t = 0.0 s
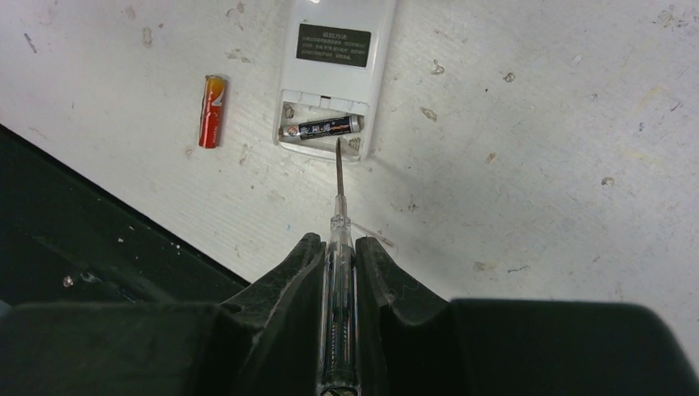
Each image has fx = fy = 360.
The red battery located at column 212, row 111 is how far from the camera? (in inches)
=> Around 8.3 inches.
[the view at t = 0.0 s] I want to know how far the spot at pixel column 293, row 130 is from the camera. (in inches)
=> Around 7.9 inches.
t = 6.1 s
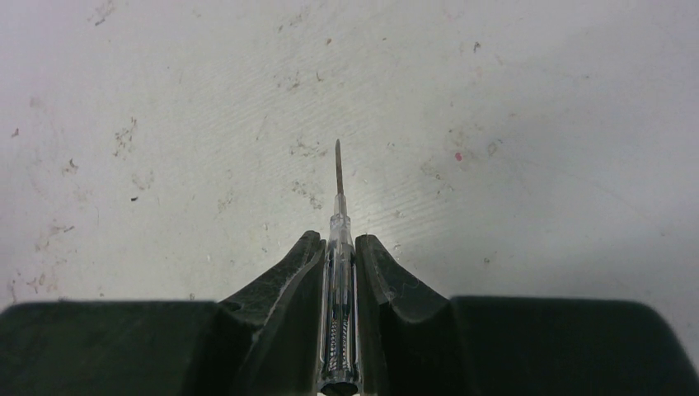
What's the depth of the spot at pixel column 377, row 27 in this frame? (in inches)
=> Around 10.2 inches.
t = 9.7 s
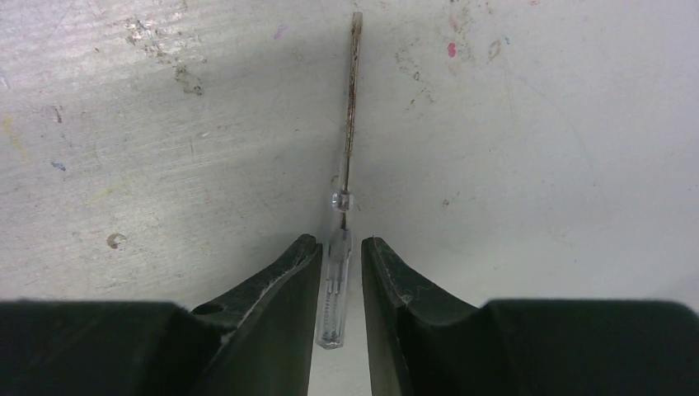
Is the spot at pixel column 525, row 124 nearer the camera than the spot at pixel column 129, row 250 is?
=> No.
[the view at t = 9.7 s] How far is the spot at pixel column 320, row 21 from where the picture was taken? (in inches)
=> Around 5.0 inches.
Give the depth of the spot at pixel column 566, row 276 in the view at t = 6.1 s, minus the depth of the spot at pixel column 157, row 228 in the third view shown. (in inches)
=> 2.6 inches.
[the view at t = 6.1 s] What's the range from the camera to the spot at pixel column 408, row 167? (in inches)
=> Around 9.3 inches.
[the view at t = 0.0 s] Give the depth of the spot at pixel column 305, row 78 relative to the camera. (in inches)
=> Around 7.4 inches.
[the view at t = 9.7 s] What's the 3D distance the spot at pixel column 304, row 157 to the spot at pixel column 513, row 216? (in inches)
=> Around 4.4 inches.
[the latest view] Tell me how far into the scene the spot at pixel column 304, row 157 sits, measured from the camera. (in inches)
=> Around 5.6 inches.
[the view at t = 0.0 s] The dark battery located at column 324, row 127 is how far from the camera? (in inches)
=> Around 7.7 inches.
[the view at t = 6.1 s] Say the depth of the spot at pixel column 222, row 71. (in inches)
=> Around 11.7 inches.
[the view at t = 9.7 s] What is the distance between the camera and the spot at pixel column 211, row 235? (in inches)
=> Around 5.5 inches.
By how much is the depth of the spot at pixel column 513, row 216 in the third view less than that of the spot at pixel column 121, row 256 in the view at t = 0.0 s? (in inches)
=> 3.0 inches.
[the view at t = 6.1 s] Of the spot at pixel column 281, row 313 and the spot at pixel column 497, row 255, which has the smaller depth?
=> The spot at pixel column 281, row 313.
